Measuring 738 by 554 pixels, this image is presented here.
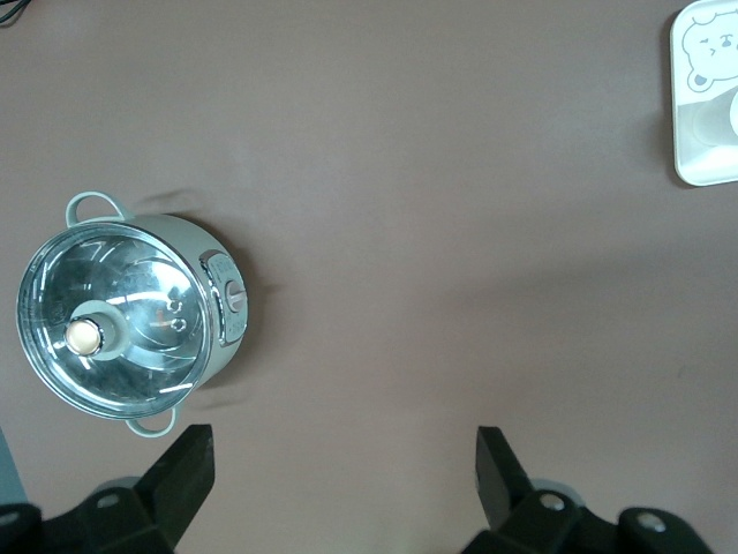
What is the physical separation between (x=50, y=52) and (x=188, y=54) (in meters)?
0.20

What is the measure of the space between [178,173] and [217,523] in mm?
554

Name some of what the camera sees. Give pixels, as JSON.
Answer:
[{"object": "glass lid", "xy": [128, 317]}]

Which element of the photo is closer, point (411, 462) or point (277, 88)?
point (277, 88)

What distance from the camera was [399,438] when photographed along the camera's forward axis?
0.67 meters

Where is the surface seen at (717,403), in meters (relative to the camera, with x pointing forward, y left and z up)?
(0.631, -0.492, -0.173)

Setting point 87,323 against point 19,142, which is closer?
point 87,323

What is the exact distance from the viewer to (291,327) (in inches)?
25.77

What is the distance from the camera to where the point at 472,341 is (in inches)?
25.20

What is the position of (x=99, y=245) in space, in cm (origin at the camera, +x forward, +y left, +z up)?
(54.7, 33.7, 4.5)

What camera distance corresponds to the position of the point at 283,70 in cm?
59.3

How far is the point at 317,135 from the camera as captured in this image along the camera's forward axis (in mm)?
604

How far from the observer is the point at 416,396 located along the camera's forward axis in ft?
2.17

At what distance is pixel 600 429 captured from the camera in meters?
0.65

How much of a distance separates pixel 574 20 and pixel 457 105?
0.18 m

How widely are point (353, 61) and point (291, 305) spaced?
34.2 centimetres

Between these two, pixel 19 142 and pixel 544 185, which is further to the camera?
pixel 19 142

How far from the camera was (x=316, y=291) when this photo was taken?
643 millimetres
